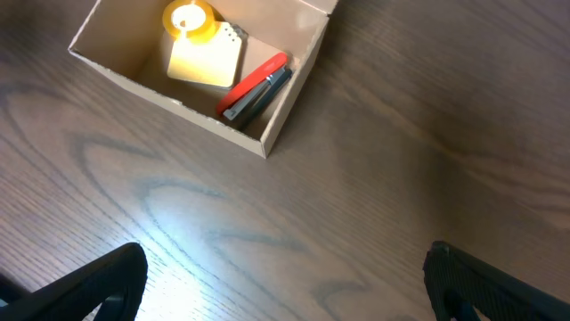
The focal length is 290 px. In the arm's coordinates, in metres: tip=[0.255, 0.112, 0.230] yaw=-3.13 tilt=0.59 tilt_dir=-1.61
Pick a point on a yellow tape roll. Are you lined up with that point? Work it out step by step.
Yellow tape roll: pixel (189, 21)
Where the gripper would land: (275, 223)
Error right in the picture ≈ -0.102 m
Error up in the picture ≈ 0.227 m
Picture right, in the arm's axes = (cos(yaw), sin(yaw)) = (cos(-3.13), sin(-3.13)) = (-1.000, -0.012)
Picture up, in the arm's axes = (-sin(yaw), cos(yaw)) = (0.012, -1.000)
Move = error right · picture right + error up · picture up = -0.102 · (-1.000, -0.012) + 0.227 · (0.012, -1.000) = (0.105, -0.226) m
Target = tip + move = (0.255, 0.112) + (0.105, -0.226) = (0.360, -0.114) m
Distance to move = √(0.105² + (-0.226)²) = 0.249 m
Lined up (within 0.02 m)? 0.249 ≥ 0.02, so no
